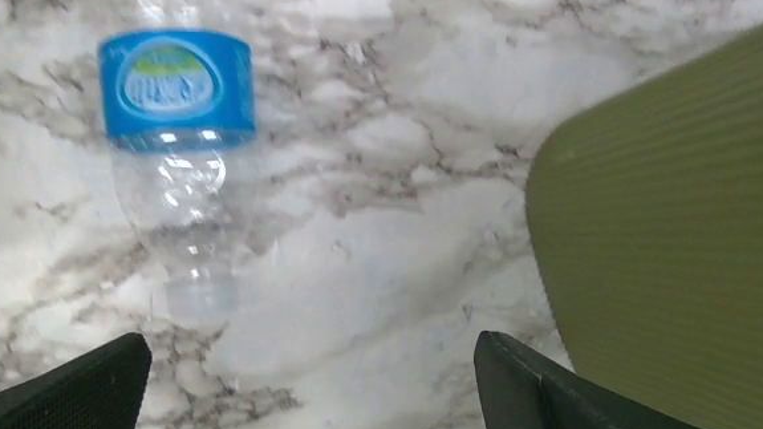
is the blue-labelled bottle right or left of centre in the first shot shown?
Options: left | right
left
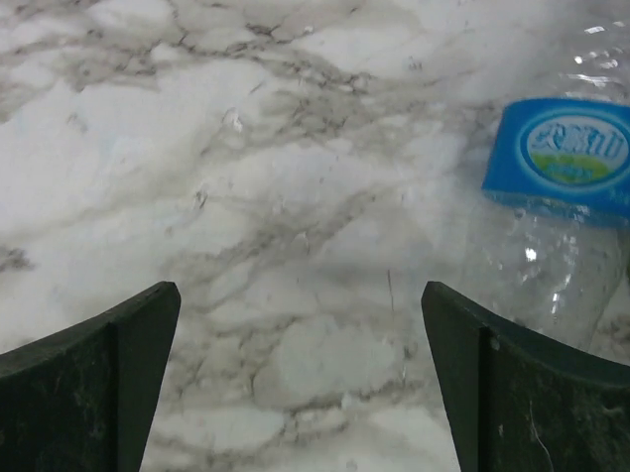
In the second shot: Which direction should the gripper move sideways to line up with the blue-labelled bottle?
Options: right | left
right
